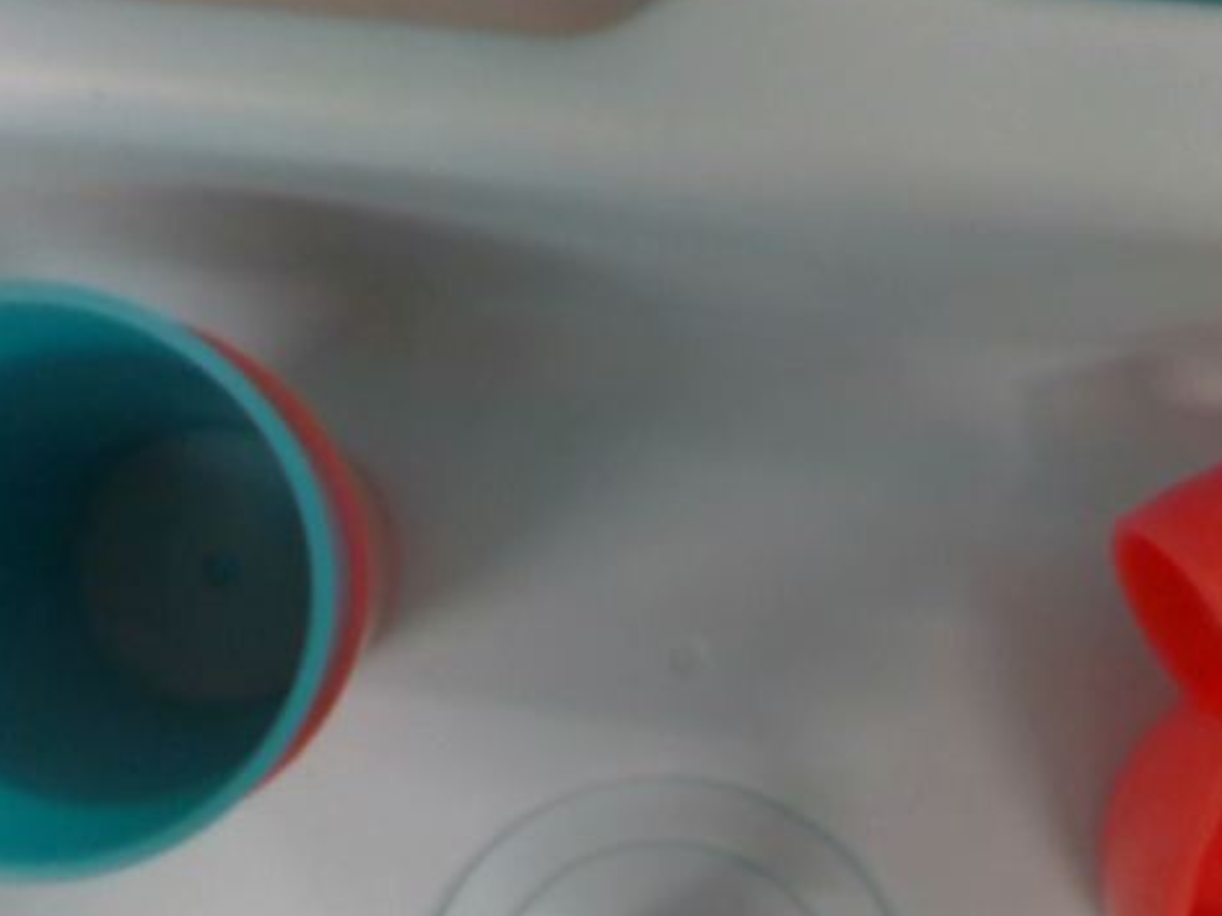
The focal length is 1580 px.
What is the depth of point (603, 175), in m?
0.119
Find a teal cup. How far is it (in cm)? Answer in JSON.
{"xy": [84, 533], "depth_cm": 16.2}
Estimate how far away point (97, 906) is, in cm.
18.2
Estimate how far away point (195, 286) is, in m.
0.168
